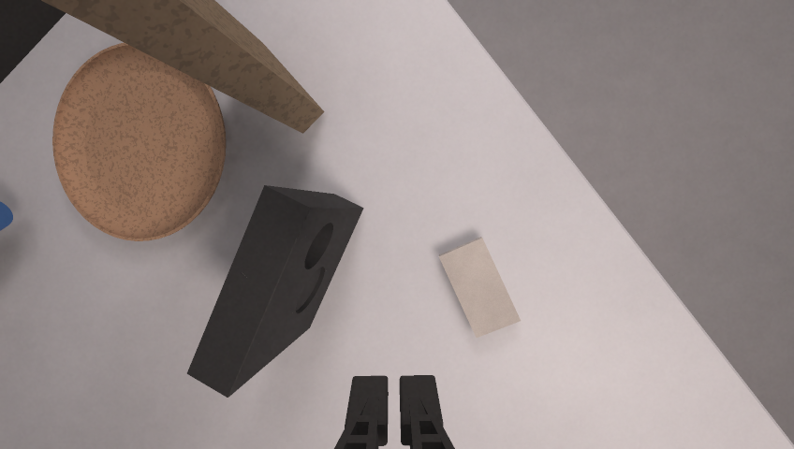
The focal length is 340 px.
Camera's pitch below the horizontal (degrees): 81
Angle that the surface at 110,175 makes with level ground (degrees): 0
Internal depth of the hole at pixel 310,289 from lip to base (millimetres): 3
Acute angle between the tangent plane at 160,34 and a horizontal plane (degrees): 90
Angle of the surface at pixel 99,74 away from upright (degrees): 63
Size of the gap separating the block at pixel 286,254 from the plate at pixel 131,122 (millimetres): 84
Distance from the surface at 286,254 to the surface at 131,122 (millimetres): 229
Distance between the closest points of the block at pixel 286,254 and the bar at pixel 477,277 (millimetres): 66
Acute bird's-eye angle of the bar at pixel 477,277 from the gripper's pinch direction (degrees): 65
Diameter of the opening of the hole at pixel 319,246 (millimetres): 30
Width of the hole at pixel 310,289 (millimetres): 34
